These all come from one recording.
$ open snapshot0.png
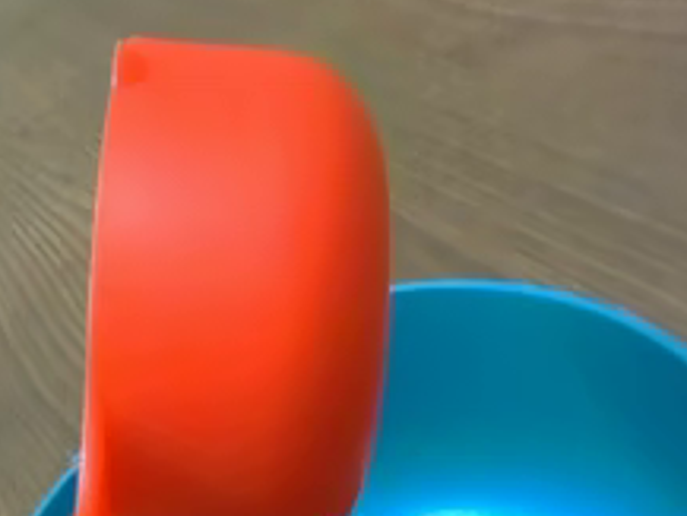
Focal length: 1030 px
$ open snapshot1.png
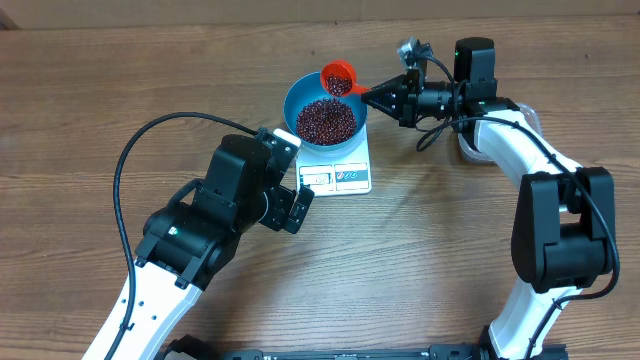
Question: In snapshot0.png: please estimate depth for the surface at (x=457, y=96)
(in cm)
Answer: 50.8 cm

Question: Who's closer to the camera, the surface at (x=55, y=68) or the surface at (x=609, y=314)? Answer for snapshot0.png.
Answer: the surface at (x=609, y=314)

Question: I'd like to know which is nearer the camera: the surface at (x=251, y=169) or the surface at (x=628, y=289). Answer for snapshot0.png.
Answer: the surface at (x=251, y=169)

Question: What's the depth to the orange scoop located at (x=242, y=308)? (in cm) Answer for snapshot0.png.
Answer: 9.6 cm

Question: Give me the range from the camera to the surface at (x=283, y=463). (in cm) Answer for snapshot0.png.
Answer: 9.9 cm

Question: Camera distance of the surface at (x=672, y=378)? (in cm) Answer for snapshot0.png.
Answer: 20.3 cm

